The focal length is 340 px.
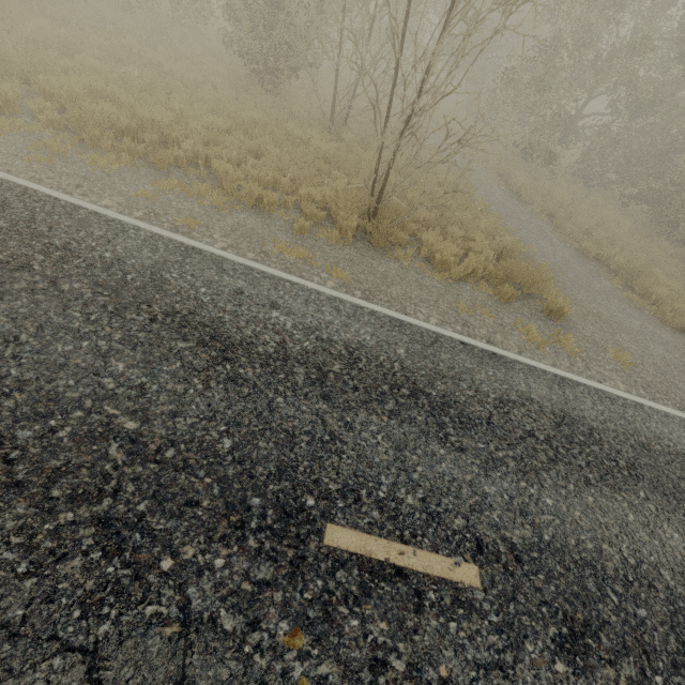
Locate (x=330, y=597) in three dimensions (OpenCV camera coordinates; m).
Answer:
(-0.10, 2.04, 2.73)

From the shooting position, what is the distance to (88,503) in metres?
2.68

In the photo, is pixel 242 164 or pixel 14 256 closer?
pixel 14 256

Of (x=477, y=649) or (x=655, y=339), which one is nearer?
(x=477, y=649)

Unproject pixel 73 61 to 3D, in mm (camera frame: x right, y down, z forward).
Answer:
(-7184, -7498, 9141)

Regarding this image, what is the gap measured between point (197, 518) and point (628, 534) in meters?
4.77

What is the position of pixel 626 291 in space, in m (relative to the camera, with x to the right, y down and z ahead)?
(9.12, -1.63, 10.99)

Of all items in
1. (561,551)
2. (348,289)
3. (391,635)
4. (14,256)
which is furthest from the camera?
(348,289)

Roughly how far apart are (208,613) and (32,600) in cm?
112

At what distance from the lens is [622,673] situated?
299cm

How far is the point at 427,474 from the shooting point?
12.3 ft

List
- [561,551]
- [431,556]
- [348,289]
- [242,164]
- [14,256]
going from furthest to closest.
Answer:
[242,164], [348,289], [14,256], [561,551], [431,556]

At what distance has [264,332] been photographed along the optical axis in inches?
178

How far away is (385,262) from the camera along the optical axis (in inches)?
285

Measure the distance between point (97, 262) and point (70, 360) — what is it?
1.70 m

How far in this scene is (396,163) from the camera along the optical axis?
11609 millimetres

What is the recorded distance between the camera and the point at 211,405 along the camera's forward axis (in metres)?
3.56

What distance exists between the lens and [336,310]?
5359 mm

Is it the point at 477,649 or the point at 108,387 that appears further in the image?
the point at 108,387

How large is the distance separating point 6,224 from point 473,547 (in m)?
6.81

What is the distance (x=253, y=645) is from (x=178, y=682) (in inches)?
18.8

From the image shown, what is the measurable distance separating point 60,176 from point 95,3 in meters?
15.4

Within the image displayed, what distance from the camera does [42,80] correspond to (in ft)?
25.7
